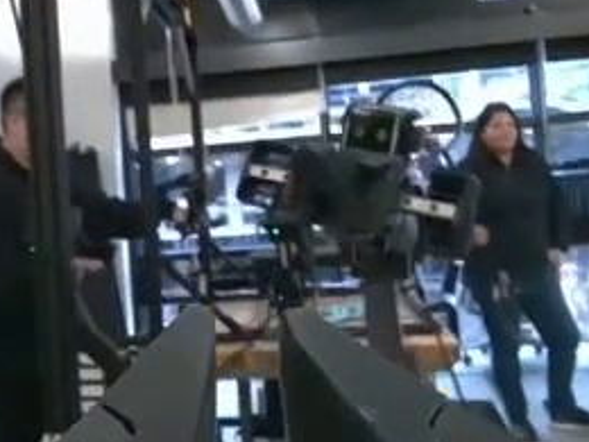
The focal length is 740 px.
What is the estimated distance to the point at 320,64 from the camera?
4940 millimetres

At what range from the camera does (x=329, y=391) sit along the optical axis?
0.284 ft

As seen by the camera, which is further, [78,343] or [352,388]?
[78,343]

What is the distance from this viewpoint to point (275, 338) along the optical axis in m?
1.882

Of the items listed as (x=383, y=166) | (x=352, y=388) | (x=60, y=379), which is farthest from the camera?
(x=60, y=379)

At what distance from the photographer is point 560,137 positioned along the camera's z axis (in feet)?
15.702

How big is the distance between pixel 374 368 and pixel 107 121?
4.445m

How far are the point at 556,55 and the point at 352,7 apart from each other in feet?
4.227

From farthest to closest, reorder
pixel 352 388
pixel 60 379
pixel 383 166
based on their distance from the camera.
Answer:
pixel 60 379 → pixel 383 166 → pixel 352 388

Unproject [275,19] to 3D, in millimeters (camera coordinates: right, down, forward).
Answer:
(-140, -1339, 4918)

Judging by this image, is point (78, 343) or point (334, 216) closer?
point (334, 216)

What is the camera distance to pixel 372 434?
0.074 m

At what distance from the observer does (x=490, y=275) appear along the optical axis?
378.4cm

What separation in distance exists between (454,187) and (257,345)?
52.82 inches

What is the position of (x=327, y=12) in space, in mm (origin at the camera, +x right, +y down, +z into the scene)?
(200, -1366, 4896)

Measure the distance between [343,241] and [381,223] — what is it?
79 millimetres

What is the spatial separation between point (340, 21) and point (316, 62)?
30.5 cm

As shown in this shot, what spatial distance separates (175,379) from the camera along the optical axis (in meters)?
0.079

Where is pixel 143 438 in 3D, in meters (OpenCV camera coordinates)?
(-0.014, 0.020, 0.066)

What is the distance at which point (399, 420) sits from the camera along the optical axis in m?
0.075

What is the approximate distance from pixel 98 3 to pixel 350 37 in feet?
5.344

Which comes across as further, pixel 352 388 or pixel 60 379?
pixel 60 379

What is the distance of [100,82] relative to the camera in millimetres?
4351
